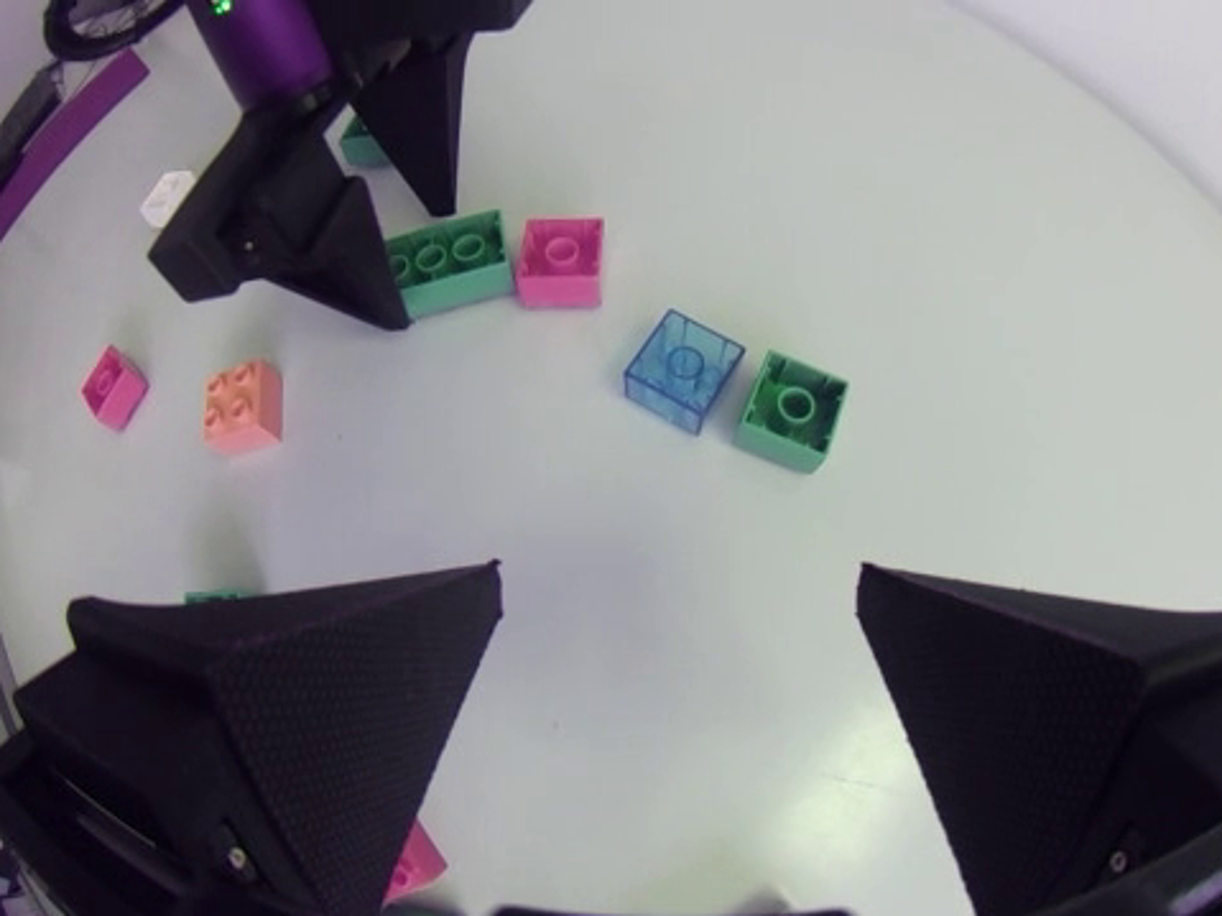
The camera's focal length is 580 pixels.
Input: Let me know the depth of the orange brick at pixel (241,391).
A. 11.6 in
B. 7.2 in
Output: B.
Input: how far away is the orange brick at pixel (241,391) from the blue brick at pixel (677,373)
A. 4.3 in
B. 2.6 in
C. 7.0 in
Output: C.
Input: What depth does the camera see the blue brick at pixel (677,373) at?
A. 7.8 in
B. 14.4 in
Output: A.
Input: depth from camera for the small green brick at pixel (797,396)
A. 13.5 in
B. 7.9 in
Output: B.
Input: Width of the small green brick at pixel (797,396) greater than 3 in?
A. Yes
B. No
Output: B.
